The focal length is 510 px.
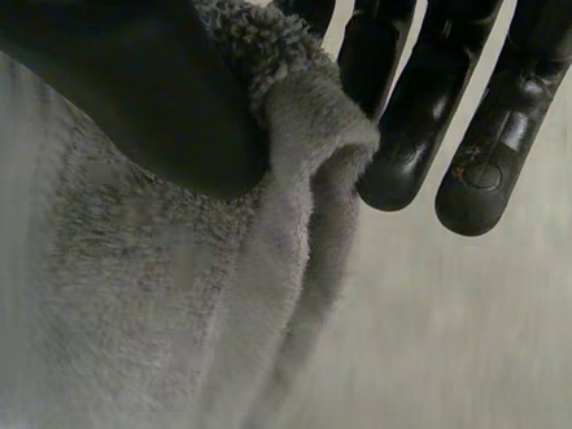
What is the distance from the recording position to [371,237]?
64.2 cm

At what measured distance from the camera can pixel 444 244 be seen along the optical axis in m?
0.621

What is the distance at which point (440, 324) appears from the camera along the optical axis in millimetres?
652

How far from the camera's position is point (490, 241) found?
0.612 meters

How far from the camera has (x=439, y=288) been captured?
637 millimetres

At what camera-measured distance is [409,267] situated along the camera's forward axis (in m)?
0.635

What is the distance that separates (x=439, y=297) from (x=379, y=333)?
0.091 meters

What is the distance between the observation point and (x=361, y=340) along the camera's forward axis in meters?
0.668

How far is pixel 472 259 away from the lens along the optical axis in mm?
621

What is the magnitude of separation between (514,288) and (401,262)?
5.70 inches

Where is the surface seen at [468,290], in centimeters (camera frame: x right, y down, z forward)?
(23.1, 9.7, 63.2)

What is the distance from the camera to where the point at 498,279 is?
0.623 metres

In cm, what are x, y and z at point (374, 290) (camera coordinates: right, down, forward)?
(11.5, 9.9, 65.8)

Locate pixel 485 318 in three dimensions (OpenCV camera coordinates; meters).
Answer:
(0.257, 0.133, 0.641)
